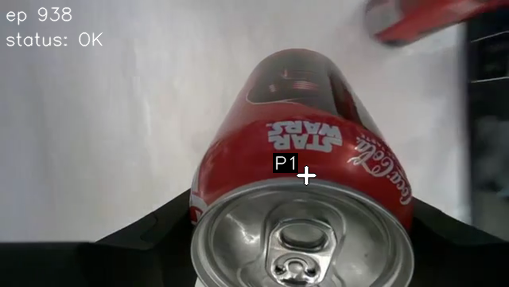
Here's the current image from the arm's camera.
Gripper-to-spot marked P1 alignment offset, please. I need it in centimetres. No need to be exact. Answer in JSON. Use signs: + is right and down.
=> {"right_cm": 0, "down_cm": -3}
